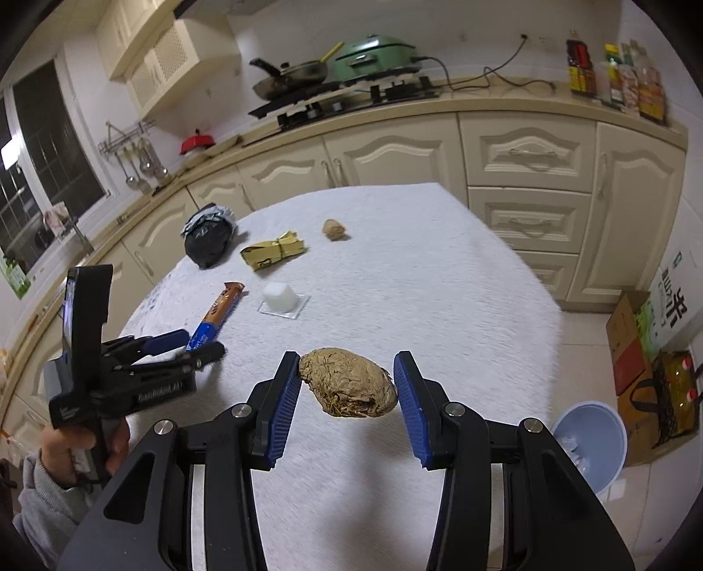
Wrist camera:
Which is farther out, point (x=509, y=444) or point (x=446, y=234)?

Point (x=446, y=234) lies farther out.

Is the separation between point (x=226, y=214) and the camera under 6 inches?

No.

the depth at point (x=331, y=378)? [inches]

That's 4.1 inches.

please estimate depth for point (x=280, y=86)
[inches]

It's roughly 29.2 inches from the lens.

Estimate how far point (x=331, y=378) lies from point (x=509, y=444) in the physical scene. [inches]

Around 2.8 inches.

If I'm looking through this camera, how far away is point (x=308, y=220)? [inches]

The camera is 14.5 inches from point (x=308, y=220).

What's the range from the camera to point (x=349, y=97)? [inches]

The depth is 31.1 inches.

